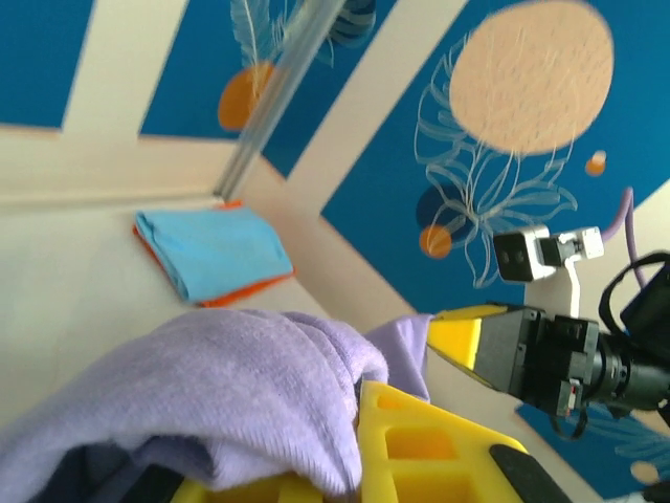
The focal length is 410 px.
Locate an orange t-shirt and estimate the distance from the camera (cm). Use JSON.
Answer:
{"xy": [252, 290], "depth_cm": 77.9}

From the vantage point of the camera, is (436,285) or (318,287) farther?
(318,287)

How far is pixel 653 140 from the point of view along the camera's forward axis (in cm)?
59.1

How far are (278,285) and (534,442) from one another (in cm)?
56.2

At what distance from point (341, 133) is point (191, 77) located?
30.2 cm

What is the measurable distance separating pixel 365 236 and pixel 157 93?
462 millimetres

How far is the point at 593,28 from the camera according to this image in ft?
1.99

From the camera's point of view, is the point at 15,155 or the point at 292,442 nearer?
the point at 292,442

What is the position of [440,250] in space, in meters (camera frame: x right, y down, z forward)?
(0.198, 0.000, 0.778)

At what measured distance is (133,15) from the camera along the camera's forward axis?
0.57 metres

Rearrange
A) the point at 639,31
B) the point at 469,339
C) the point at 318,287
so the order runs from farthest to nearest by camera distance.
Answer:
the point at 318,287 → the point at 639,31 → the point at 469,339

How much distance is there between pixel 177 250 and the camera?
69.1cm

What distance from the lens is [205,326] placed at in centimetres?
7.4

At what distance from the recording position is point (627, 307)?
310 mm

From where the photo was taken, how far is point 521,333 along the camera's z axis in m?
0.29

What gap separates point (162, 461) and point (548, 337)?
29.6cm

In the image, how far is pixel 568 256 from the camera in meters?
0.30

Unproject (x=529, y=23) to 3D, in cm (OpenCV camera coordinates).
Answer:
(30.7, -36.0, 64.6)
